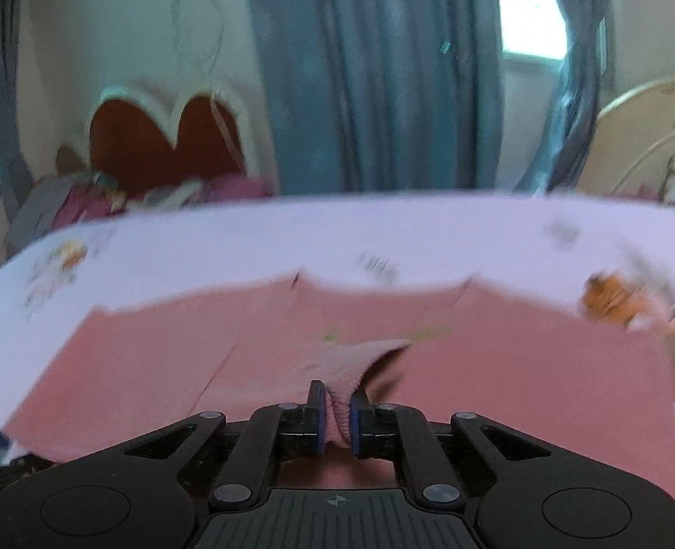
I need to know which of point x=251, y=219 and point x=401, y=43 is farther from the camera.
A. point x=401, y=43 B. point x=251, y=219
A.
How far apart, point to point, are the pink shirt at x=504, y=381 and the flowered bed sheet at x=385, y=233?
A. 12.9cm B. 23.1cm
B.
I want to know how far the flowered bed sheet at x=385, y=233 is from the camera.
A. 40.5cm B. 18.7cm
A.
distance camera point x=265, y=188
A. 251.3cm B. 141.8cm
B.
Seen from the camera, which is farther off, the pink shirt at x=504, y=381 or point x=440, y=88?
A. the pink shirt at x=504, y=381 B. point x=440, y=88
B.
